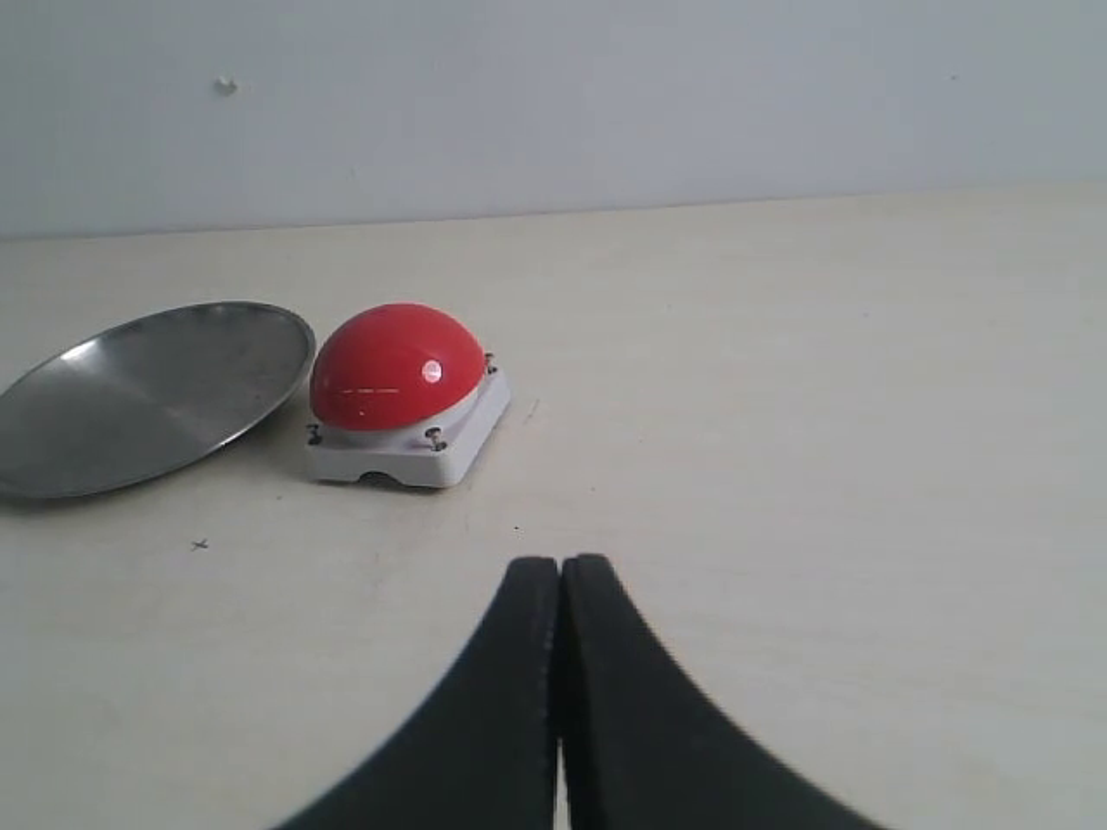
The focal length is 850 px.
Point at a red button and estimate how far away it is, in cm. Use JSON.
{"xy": [402, 362], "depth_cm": 40.3}
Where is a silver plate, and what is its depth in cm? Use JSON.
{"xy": [132, 405], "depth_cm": 55.1}
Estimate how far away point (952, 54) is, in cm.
58.5
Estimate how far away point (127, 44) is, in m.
0.727
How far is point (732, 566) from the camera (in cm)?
35.4
